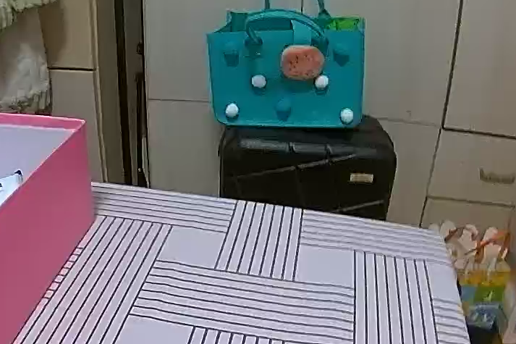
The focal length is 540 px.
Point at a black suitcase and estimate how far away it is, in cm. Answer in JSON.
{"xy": [320, 170], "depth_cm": 100.6}
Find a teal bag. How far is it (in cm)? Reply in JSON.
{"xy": [280, 65], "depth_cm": 93.8}
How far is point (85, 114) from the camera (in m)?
1.389
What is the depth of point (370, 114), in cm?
115.9
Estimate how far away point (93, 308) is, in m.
0.426
